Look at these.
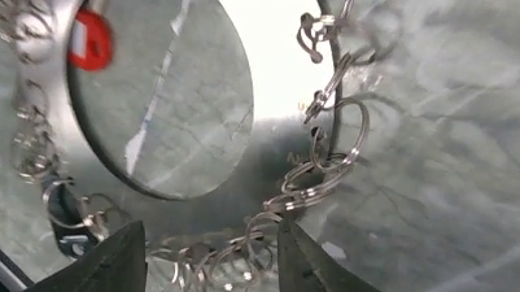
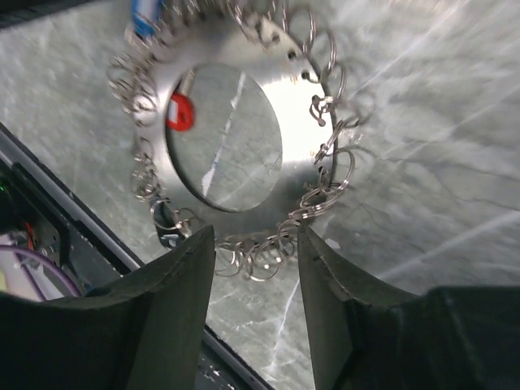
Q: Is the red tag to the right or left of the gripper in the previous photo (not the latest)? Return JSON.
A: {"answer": "left"}
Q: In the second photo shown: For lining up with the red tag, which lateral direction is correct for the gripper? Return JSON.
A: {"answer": "left"}
